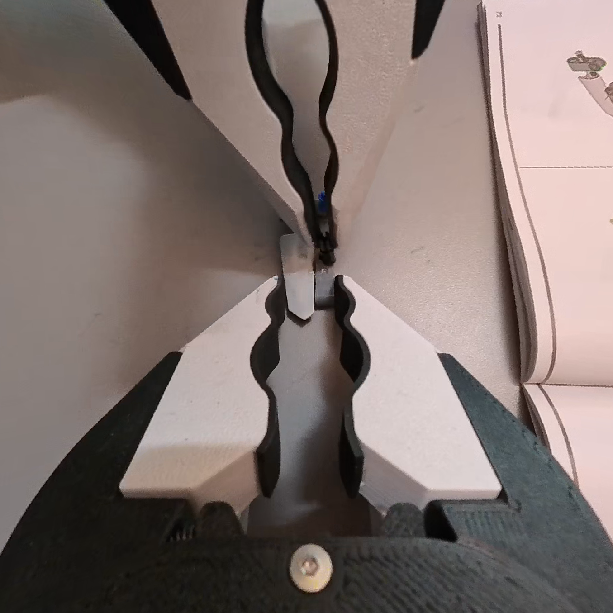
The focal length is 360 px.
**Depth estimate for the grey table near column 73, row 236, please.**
It's 17.7 centimeters away.

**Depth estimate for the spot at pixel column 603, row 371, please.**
It's 12.7 centimeters away.

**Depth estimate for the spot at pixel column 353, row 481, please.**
It's 7.5 centimeters away.

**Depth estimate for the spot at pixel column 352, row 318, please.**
It's 10.7 centimeters away.

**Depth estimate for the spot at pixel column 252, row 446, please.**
It's 7.0 centimeters away.

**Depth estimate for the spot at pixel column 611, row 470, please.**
It's 11.4 centimeters away.

